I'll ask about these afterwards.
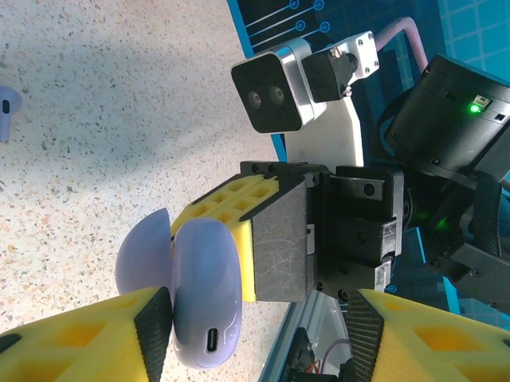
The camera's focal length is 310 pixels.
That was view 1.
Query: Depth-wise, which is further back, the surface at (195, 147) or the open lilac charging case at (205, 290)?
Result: surface at (195, 147)
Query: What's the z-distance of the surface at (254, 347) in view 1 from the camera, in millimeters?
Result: 374
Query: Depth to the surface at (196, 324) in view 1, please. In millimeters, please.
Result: 90
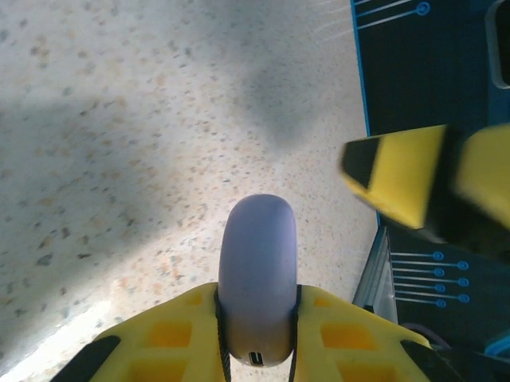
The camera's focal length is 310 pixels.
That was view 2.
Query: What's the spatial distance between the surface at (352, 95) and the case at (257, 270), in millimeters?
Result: 410
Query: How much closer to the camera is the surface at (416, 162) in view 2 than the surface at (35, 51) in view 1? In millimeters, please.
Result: 48
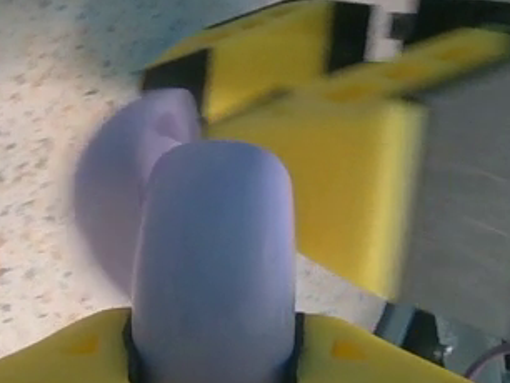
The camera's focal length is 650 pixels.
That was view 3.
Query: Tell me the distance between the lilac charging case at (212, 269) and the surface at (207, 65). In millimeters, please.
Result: 111
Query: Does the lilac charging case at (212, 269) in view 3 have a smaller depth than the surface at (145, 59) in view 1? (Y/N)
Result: Y.
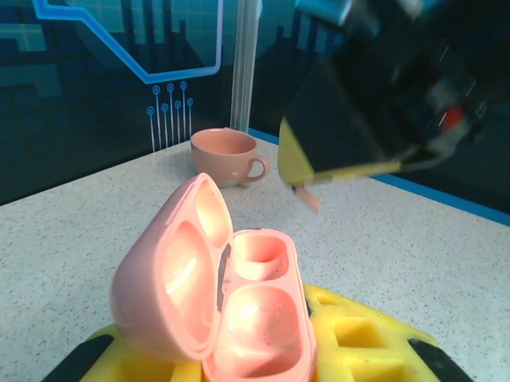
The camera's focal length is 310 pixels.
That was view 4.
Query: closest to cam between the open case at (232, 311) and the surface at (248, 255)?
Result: open case at (232, 311)
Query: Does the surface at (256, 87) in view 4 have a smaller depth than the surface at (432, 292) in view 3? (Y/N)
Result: N.
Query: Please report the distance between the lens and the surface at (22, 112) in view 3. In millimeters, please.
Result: 169
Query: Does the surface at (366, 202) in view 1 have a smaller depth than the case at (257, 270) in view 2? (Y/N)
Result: N.
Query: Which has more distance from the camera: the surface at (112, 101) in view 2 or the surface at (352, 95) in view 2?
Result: surface at (352, 95) in view 2
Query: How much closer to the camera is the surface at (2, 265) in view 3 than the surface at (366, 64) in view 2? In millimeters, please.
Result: 360
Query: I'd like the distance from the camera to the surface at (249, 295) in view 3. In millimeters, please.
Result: 74
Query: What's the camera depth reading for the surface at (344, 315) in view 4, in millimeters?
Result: 69
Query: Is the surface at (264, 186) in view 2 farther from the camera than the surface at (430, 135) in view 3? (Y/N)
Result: Y.
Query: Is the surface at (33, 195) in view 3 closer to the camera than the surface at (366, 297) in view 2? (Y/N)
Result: Y.
